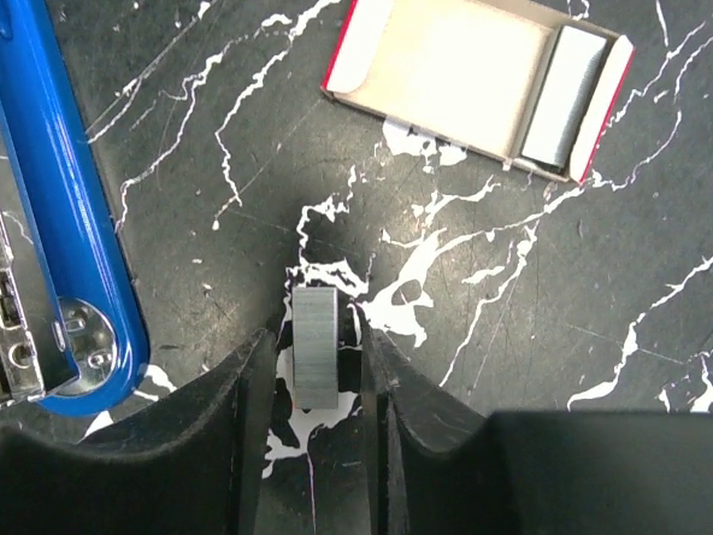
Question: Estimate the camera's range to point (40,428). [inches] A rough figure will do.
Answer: Close to 6in.

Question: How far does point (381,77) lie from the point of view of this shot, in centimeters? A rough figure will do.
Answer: Around 14cm.

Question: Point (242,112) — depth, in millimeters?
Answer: It's roughly 146mm from the lens.

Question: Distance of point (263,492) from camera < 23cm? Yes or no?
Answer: Yes

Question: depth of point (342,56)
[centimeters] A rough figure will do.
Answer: It's roughly 14cm from the lens.

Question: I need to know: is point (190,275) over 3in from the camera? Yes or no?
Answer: Yes

